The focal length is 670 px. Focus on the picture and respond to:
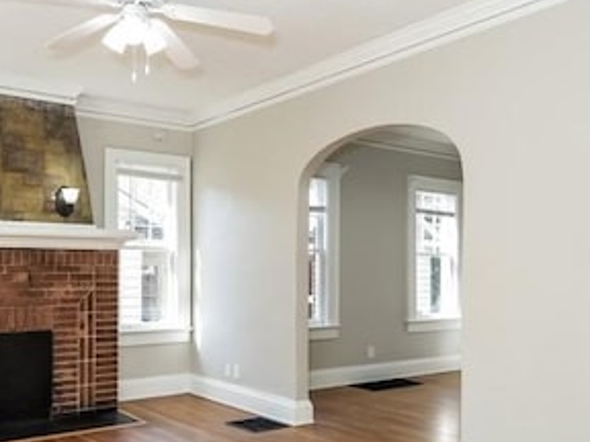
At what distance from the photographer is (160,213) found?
659 cm

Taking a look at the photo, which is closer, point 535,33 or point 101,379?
point 535,33

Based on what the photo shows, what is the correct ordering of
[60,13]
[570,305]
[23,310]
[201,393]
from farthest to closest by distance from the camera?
[201,393] → [23,310] → [60,13] → [570,305]

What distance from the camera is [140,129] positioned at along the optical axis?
6426 mm

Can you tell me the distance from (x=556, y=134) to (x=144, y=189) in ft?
13.3

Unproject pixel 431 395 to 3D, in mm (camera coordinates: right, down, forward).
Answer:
(1337, 1730, 6524)

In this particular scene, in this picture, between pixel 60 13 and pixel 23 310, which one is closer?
pixel 60 13

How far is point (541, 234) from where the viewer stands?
3.67m

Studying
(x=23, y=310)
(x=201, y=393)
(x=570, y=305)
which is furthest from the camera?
(x=201, y=393)

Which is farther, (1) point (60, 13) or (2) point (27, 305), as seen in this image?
(2) point (27, 305)

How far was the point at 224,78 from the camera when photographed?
549 cm

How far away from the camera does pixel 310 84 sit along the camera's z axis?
528cm

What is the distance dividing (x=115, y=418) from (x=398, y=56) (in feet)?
11.7

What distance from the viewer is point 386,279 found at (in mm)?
7588

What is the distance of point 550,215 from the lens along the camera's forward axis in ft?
11.9

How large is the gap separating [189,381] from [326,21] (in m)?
3.80

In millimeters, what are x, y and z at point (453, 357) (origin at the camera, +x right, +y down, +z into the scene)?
(1948, 1686, 8203)

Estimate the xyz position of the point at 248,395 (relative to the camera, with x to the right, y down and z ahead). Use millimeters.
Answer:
(-404, 1533, 5746)

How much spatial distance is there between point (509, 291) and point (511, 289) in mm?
17

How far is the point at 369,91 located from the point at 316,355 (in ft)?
10.4

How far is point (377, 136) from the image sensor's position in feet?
23.5

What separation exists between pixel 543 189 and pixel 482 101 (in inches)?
26.6

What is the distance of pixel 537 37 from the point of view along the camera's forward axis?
3768mm
